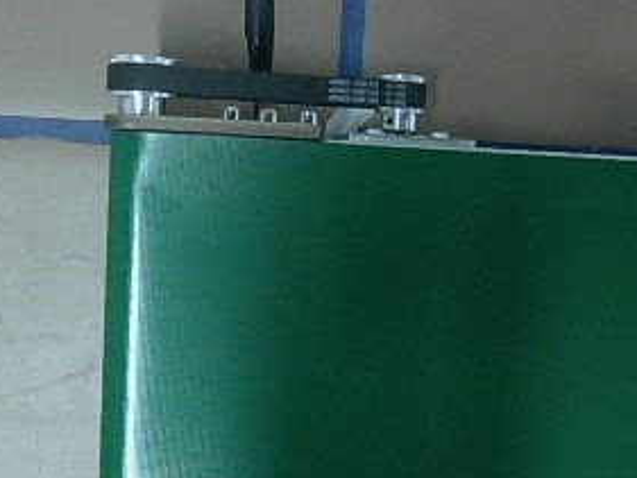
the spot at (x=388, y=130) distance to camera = 0.42 metres.
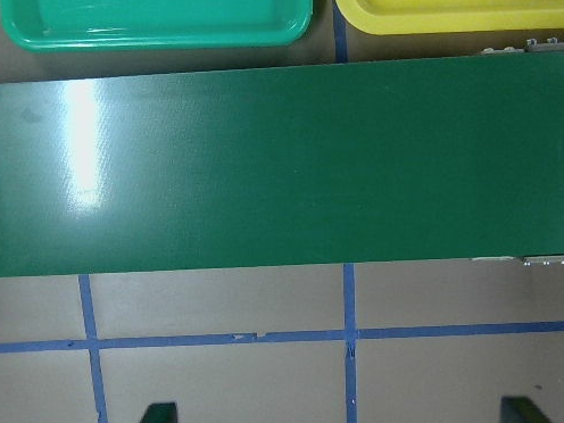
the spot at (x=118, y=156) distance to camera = 0.40 metres.
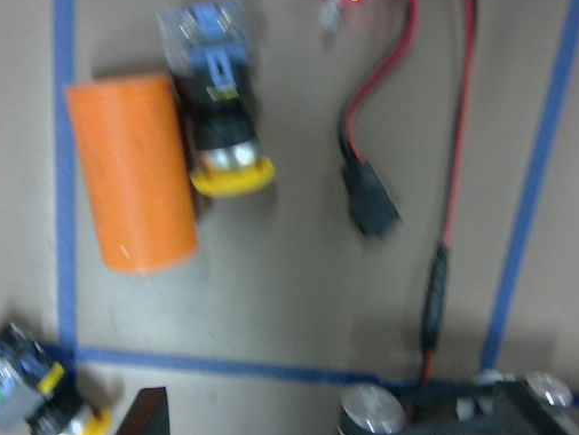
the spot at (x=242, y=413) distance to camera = 0.32 metres.
